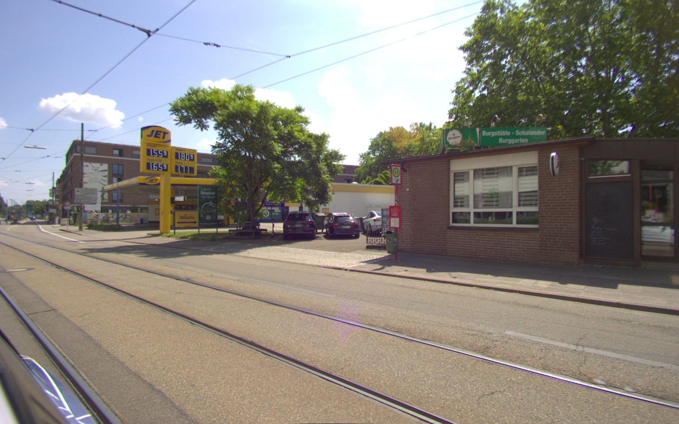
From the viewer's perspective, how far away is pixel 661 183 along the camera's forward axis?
10419 mm

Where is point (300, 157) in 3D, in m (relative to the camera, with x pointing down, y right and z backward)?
(-3.71, -2.45, -25.33)

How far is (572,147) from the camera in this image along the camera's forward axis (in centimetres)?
964

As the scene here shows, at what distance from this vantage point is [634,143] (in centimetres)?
896

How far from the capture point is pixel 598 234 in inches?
375

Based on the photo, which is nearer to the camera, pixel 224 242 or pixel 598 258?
pixel 598 258

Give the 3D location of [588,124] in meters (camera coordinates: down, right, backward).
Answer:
(-4.16, 12.67, -17.55)

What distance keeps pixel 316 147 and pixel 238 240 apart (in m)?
7.39

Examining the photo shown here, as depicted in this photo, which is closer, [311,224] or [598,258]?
[598,258]

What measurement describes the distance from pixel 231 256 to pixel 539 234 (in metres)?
10.4

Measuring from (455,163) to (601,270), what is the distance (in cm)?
509

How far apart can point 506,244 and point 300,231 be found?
459 inches

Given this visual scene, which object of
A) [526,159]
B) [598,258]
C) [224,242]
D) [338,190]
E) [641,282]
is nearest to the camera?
[641,282]

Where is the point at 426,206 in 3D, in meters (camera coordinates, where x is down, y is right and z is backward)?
(-0.15, 3.28, -12.50)

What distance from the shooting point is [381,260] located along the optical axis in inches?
455

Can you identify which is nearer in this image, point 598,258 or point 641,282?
point 641,282

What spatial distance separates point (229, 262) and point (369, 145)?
61.4m

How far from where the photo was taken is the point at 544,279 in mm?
7890

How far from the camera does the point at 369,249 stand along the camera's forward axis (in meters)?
14.1

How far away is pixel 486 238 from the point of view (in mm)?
11129

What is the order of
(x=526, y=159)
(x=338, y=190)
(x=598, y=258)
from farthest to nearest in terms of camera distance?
(x=338, y=190) > (x=526, y=159) > (x=598, y=258)

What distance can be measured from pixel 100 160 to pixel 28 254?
75866 millimetres

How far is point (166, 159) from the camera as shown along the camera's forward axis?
2690cm
